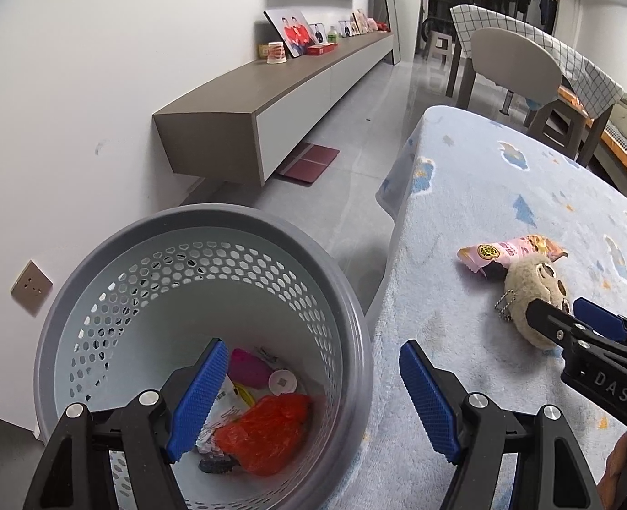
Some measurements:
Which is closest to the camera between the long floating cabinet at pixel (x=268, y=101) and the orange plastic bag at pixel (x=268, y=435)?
The orange plastic bag sits closer.
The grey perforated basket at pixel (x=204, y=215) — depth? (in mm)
Roughly 228 millimetres from the viewpoint.
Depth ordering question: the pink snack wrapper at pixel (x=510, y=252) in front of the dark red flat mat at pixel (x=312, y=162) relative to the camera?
yes
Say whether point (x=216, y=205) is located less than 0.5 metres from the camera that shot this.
yes
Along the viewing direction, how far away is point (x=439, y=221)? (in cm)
That's 24.3 centimetres.
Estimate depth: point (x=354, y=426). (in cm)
It's roughly 12.4 centimetres from the lens.
